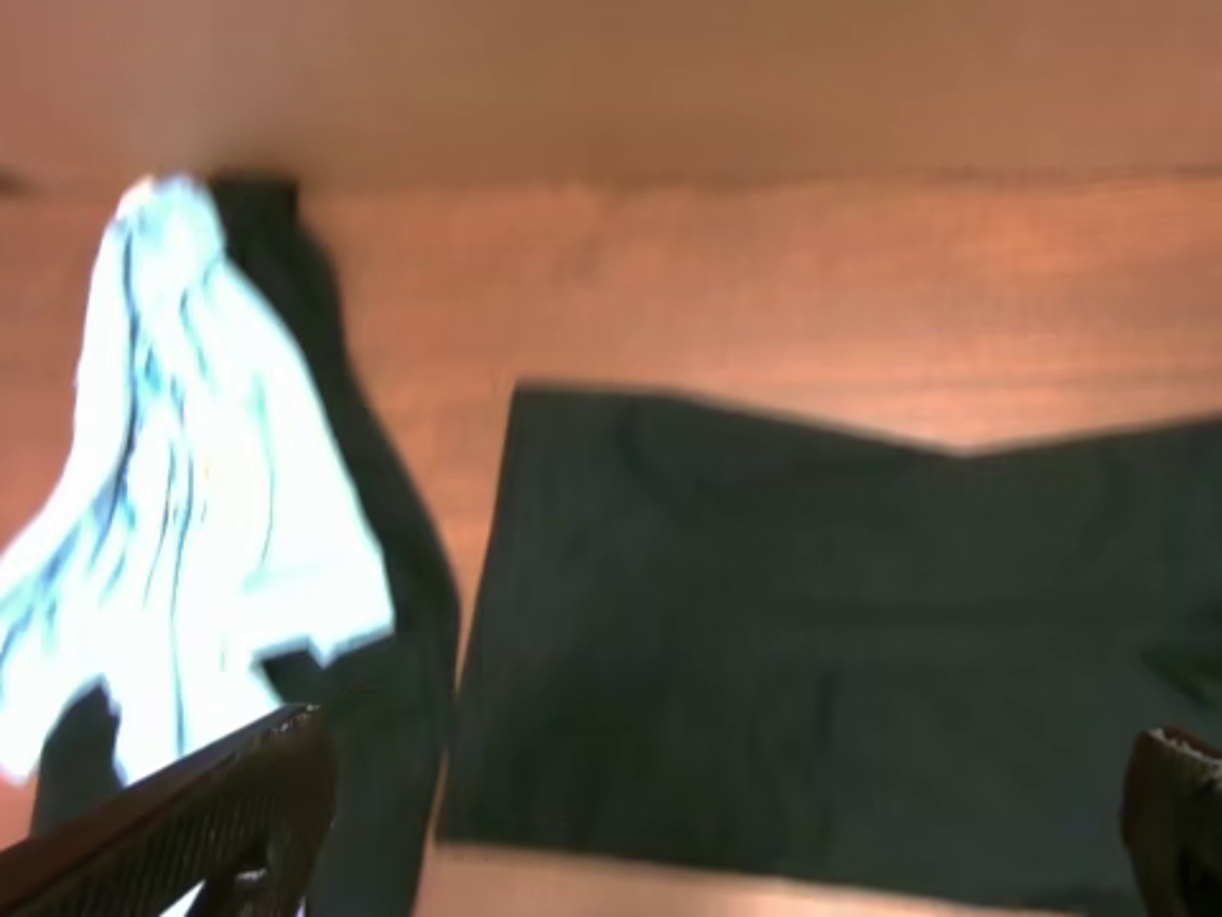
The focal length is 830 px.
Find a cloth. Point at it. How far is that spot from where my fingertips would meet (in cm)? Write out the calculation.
Where the fingertips would meet: at (728, 753), depth ≈ 9.5 cm
Cloth: at (192, 561), depth ≈ 47.7 cm
Ahead = object depth − fingertip depth = 47.7 − 9.5 = 38.2 cm
Right of the fingertips ≈ -31.5 cm
Down from the fingertips ≈ 2.5 cm
Distance = √(ahead² + right² + down²) = √(38.2² + (-31.5)² + 2.5²) = 49.6 cm
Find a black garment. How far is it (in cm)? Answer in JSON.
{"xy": [838, 645], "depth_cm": 50.8}
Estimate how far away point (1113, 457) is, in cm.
54.7
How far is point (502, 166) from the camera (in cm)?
58.9
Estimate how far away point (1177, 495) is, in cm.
53.8
